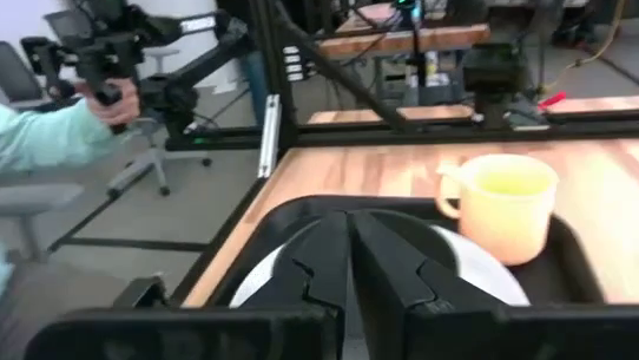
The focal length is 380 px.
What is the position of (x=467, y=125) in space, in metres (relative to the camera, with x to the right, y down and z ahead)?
(0.262, -0.096, 0.676)

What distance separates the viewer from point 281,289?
0.064 m

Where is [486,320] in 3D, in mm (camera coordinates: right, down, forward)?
(18, 15, 41)

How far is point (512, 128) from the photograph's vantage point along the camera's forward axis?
62.6cm

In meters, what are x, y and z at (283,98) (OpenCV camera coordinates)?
(-0.064, -0.146, 0.685)

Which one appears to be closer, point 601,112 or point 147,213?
point 601,112

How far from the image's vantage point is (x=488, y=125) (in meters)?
0.634

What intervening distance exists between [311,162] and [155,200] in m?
1.880

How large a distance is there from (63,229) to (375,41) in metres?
1.943

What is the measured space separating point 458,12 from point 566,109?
0.422 metres

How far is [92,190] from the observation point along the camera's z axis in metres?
2.507

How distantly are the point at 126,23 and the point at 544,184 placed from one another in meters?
0.597

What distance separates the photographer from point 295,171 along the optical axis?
0.647 metres

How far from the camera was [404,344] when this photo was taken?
6.5cm

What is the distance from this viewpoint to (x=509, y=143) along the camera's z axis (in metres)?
0.625

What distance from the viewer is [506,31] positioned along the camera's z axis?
44.4 cm

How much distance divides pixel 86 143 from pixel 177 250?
132.0 cm

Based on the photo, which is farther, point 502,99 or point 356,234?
point 502,99

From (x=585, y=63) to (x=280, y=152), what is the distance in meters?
3.946

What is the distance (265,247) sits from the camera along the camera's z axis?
0.453 meters

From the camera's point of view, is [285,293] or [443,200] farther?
[443,200]

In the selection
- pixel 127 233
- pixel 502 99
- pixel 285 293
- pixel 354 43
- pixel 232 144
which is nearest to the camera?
pixel 285 293

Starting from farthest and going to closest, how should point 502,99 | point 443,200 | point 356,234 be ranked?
1. point 502,99
2. point 443,200
3. point 356,234
